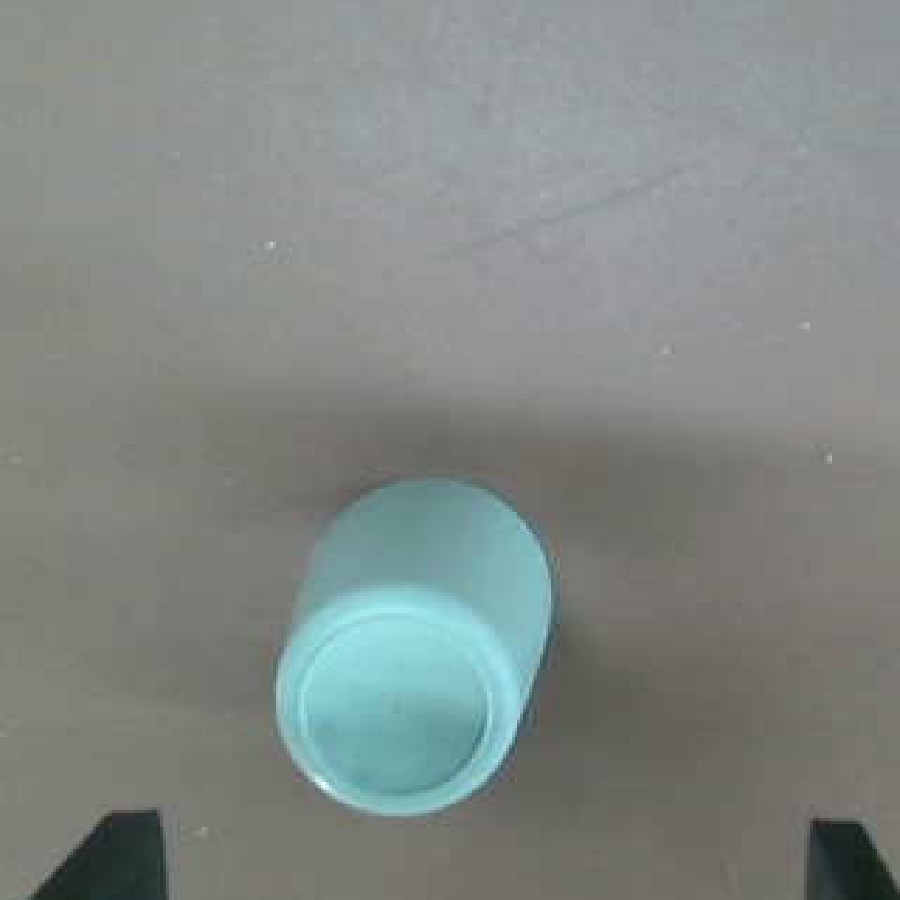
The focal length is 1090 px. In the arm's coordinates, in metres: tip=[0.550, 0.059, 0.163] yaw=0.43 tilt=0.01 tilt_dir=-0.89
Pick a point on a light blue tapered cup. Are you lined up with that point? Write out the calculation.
Light blue tapered cup: pixel (423, 614)
Spot straight below the gripper: (518, 657)
Gap right in the image ≈ -0.021 m
Gap up in the image ≈ 0.013 m
Image right, in the arm's axes = (cos(yaw), sin(yaw)) = (cos(0.43), sin(0.43)) = (0.909, 0.417)
Image up, in the arm's axes = (-sin(yaw), cos(yaw)) = (-0.417, 0.909)
Move = gap right × image right + gap up × image up = -0.021 × (0.909, 0.417) + 0.013 × (-0.417, 0.909) = (-0.025, 0.003) m
Goal = tip + move = (0.550, 0.059) + (-0.025, 0.003) = (0.525, 0.062) m
Distance to move = √((-0.025)² + 0.003²) = 0.025 m
Lined up (within 0.02 m)? 0.025 ≥ 0.02, so no
